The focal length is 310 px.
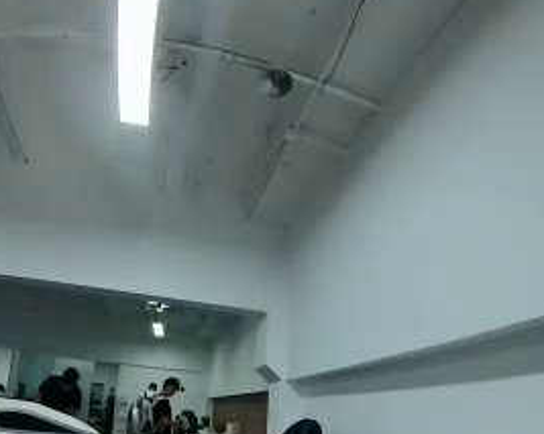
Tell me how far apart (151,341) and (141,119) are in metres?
4.024

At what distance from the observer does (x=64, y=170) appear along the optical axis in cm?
306.4

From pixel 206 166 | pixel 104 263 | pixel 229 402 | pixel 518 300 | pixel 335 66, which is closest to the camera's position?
pixel 518 300

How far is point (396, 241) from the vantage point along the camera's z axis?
155.4 centimetres

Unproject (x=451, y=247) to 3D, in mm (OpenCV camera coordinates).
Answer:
(743, 90, 1177)

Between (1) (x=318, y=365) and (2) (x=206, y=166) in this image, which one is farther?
(2) (x=206, y=166)

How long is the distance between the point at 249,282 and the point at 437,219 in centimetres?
205.5

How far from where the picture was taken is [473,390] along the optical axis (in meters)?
0.950

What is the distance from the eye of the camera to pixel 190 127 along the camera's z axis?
2.607m

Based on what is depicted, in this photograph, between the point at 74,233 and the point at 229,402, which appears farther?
the point at 229,402

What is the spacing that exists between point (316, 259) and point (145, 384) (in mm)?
3887

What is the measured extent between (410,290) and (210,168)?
2.266 m

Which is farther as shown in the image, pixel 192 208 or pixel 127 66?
pixel 192 208

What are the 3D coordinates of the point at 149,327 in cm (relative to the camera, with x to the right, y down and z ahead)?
(-214.1, 177.8, 484.4)

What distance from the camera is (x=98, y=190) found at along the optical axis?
3052 mm

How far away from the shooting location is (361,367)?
5.335 feet

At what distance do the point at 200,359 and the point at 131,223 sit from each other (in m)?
2.995

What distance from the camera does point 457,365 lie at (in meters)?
1.078

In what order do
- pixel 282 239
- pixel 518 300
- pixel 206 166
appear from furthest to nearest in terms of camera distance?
pixel 282 239 → pixel 206 166 → pixel 518 300

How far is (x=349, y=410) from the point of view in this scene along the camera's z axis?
168.8 cm

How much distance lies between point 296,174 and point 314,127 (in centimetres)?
55.1

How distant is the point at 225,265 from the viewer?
3019mm

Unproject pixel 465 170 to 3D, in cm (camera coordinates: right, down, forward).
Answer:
(80.6, -24.3, 122.1)
